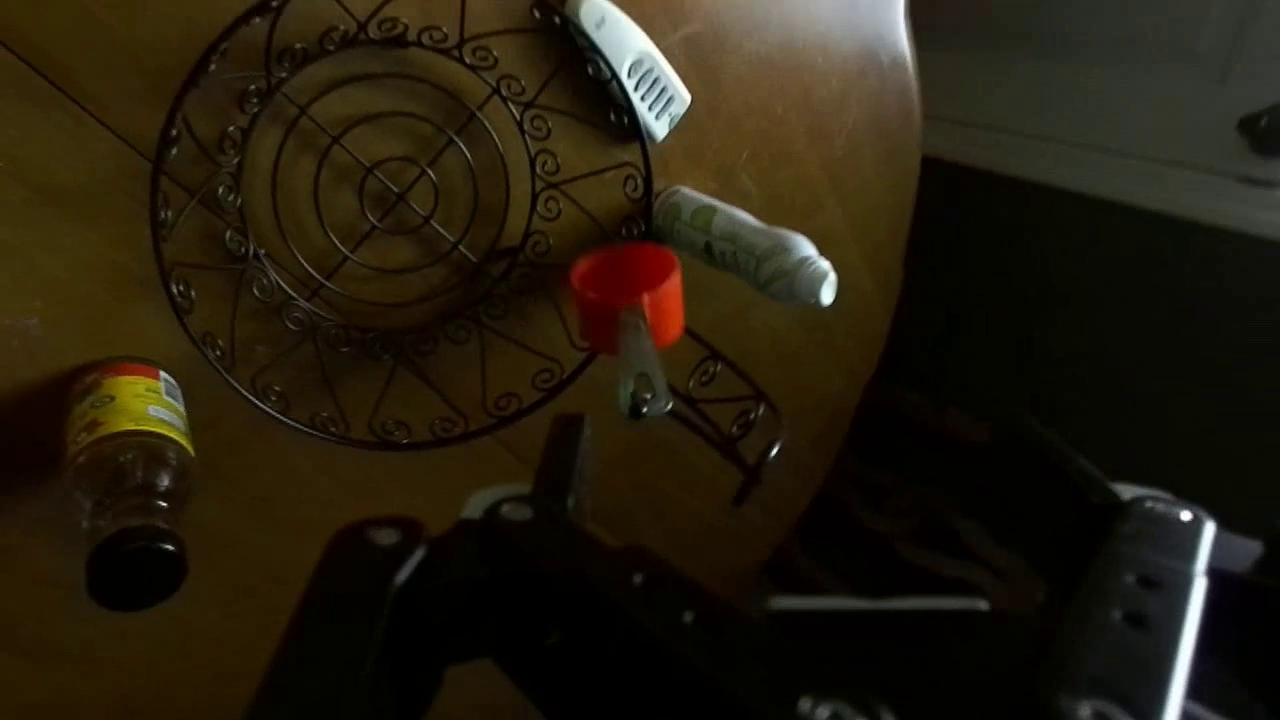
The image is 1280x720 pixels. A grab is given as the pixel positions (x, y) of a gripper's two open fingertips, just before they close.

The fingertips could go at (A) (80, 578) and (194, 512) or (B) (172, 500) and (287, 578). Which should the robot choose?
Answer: A

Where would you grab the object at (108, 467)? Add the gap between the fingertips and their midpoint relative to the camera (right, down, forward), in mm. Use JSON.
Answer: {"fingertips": [[57, 531], [208, 517]], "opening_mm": 64, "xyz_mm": [-262, 83, 379]}

